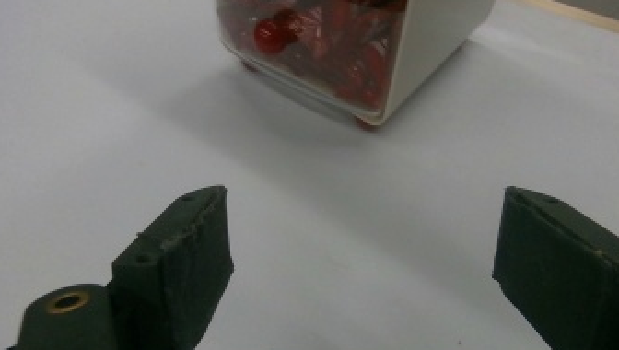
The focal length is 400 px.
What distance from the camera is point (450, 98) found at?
260 millimetres

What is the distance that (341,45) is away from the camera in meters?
0.196

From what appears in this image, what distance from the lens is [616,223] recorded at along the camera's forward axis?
199 millimetres

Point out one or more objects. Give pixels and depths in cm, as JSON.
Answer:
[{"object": "white dispenser", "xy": [354, 32], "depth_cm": 18.9}]

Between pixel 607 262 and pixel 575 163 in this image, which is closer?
pixel 607 262

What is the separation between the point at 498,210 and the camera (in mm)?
203

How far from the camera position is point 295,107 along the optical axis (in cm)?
24.8

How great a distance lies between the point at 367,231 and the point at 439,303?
4.6 cm

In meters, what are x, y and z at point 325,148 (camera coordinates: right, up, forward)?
(0.009, 0.015, 0.227)

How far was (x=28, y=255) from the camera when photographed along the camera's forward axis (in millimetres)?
180

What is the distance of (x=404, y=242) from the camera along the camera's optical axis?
0.619 ft

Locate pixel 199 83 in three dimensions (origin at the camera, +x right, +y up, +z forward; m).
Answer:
(-0.070, 0.059, 0.261)

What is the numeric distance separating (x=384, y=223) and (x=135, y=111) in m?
0.160

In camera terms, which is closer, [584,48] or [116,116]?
[116,116]

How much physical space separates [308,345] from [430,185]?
0.345 ft

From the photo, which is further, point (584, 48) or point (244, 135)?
point (584, 48)

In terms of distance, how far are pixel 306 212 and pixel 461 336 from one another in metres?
0.088

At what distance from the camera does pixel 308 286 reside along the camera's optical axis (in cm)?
17.3
